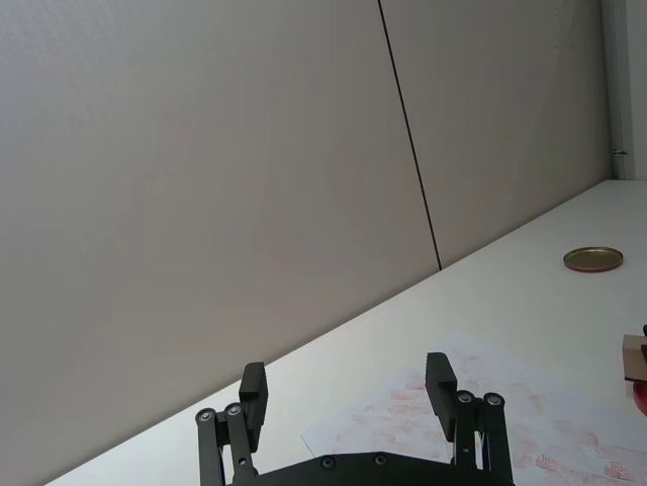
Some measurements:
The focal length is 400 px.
Query: What's the camera's distance to point (416, 454)?
1: 160 millimeters
2: 224 millimeters
3: 441 millimeters
4: 314 millimeters
Result: 4
Query: distance camera point (418, 230)
1: 1056 millimeters
2: 592 millimeters
3: 1884 millimeters
4: 332 millimeters
Result: 2
Query: Distance, point (216, 142) to point (416, 454)?
1: 712 millimeters
2: 362 millimeters
Result: 2
Query: Estimate how far from the lens point (277, 319) is.
1: 507 millimeters
2: 345 millimeters
Result: 1
Query: Okay, how far behind point (27, 221) does point (216, 142) sit?
1: 69 millimeters
2: 30 millimeters
3: 46 millimeters
4: 105 millimeters
Result: 1
Query: Quick one: depth of point (247, 95)?
1: 731 millimeters
2: 452 millimeters
3: 280 millimeters
4: 1180 millimeters
Result: 2
